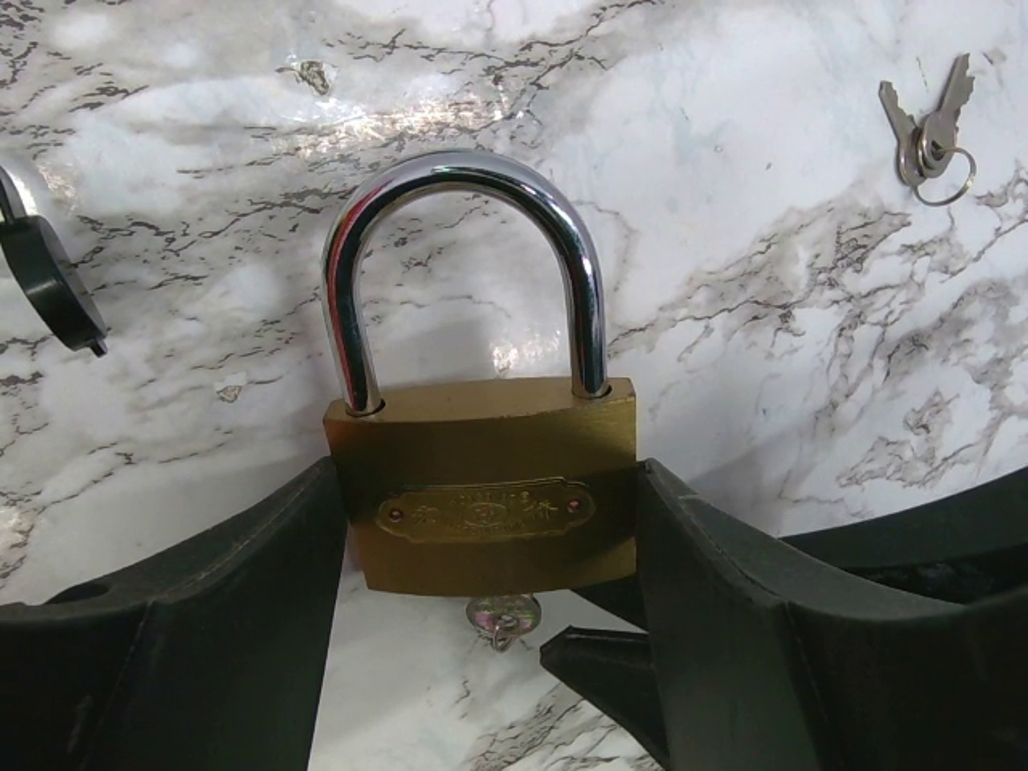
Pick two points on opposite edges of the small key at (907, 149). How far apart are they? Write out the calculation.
Real size ≈ 3.7 cm
Opposite edges: (891, 84), (916, 185)
Size in the image = √((916 − 891)² + (185 − 84)²) = 104 px
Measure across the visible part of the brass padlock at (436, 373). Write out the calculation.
Real size ≈ 5.4 cm
Opposite edges: (340, 375), (604, 371)
Size in the image = √((604 − 340)² + (375 − 371)²) = 264 px
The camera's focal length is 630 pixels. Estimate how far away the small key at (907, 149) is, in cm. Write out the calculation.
Distance = focal length × real size ÷ size in the image = 630 × 3.7 ÷ 104 = 22.4 cm
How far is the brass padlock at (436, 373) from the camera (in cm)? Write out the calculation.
Distance = focal length × real size ÷ size in the image = 630 × 5.4 ÷ 264 = 12.9 cm
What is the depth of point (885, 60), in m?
0.20
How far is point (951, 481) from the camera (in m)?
0.28
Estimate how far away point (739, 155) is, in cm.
18.5
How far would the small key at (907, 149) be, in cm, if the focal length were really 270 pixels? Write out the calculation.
Distance = focal length × real size ÷ size in the image = 270 × 3.7 ÷ 104 = 9.6 cm
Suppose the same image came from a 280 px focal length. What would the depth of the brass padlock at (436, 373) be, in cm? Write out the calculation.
Distance = focal length × real size ÷ size in the image = 280 × 5.4 ÷ 264 = 5.7 cm
